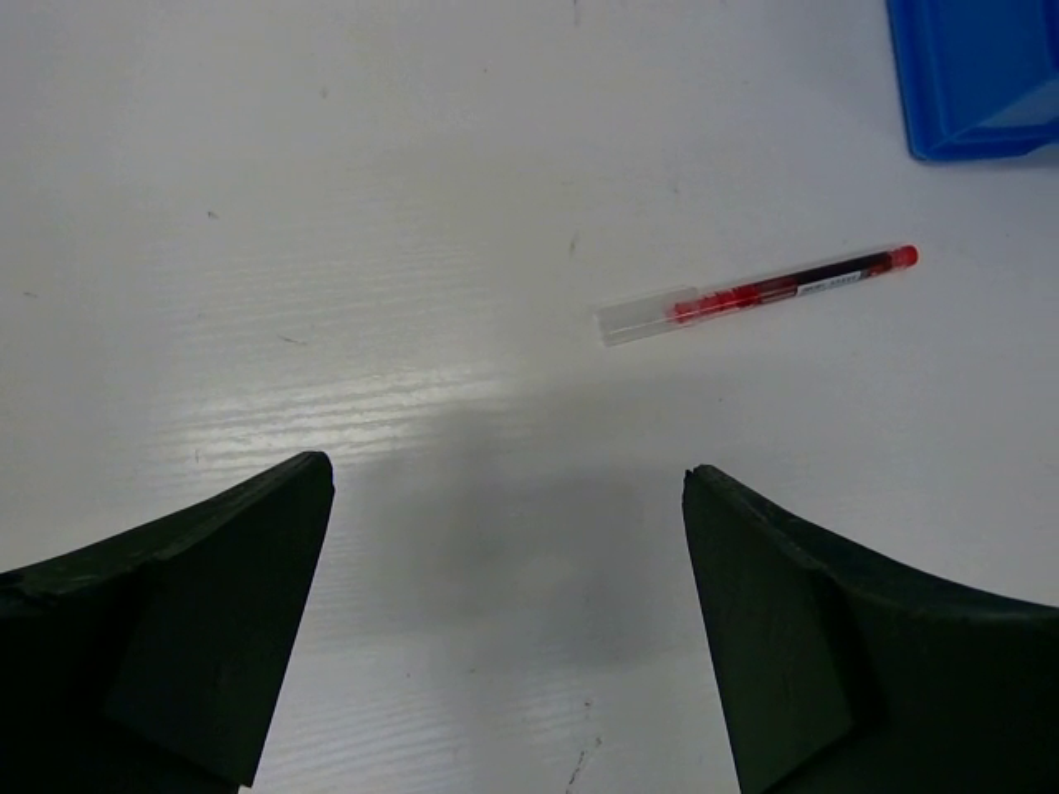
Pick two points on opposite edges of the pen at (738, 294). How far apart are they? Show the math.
True size ~ 14.1 cm
Opposite edges: (600, 329), (918, 249)
Apparent size = sqrt((918 - 600)**2 + (329 - 249)**2) = 328 px
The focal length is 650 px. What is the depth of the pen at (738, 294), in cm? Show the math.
Depth = focal length * true size / apparent size = 650 * 14.1 / 328 = 27.9 cm
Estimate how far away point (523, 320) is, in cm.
25.8
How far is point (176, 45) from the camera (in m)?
0.247
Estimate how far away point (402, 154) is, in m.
0.256
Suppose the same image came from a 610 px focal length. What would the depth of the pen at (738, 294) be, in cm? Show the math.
Depth = focal length * true size / apparent size = 610 * 14.1 / 328 = 26.2 cm
